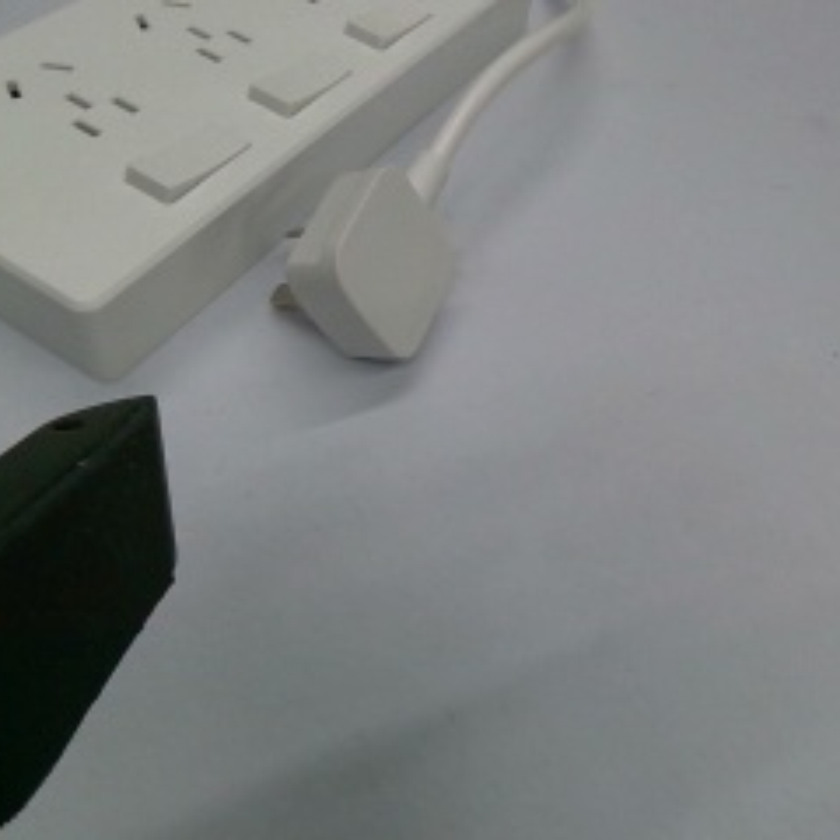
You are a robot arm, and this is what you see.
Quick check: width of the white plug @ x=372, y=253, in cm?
Looks like 3.7 cm.
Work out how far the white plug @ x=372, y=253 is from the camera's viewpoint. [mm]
Looks like 169 mm.
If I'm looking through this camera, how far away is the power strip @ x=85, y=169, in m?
Somewhere near 0.177 m.
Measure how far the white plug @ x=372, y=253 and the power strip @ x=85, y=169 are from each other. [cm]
Roughly 7.2 cm in a straight line.
